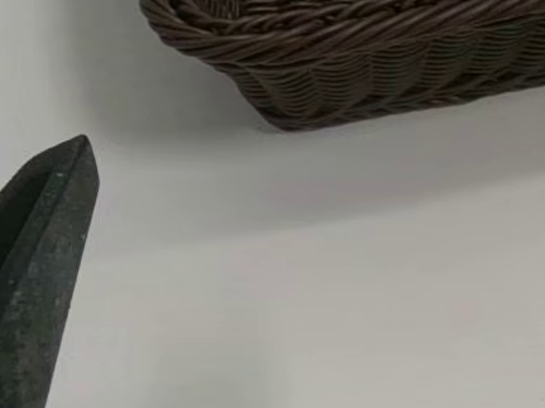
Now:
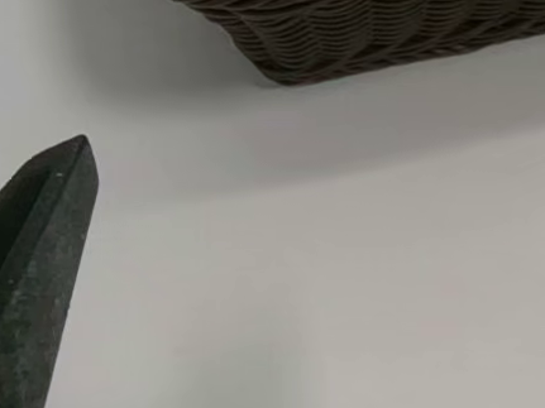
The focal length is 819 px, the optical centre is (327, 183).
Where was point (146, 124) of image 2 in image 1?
[151, 165]
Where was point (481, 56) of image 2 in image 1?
[475, 107]
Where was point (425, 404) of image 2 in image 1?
out of view
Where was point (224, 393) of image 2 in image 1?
out of view
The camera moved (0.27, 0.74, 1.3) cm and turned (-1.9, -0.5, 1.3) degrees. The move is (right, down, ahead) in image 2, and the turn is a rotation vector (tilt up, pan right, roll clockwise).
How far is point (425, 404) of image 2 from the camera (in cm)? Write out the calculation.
Same point in image 1: out of view, so can't triangulate
Depth: about 28.3 cm
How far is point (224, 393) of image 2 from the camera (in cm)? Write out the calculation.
Same point in image 1: out of view, so can't triangulate
Depth: about 29.0 cm
